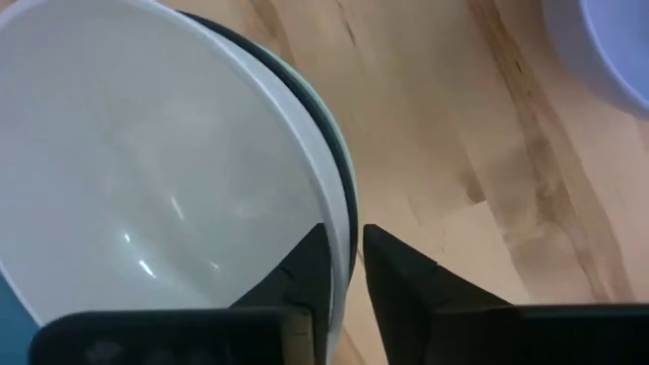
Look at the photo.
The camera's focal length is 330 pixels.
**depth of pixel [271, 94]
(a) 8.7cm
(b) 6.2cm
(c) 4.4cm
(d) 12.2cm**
a

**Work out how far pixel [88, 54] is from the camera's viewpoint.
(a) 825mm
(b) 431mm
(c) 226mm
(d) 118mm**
d

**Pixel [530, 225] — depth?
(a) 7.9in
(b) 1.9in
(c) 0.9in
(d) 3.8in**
a

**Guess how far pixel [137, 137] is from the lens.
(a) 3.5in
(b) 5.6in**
b

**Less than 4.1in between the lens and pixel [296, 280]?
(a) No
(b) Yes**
b

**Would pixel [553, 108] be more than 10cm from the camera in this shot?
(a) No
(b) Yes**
b

